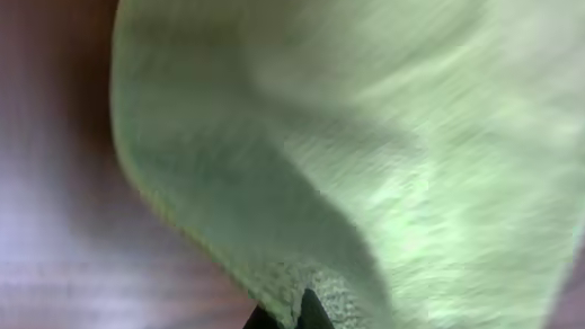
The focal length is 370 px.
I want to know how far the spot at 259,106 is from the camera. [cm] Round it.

14 centimetres

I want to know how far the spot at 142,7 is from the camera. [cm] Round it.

11 centimetres

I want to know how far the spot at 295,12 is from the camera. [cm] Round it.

14 centimetres

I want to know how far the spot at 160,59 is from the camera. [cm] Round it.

12 centimetres

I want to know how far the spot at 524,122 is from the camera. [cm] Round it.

20 centimetres

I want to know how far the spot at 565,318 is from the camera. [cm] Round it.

29 centimetres

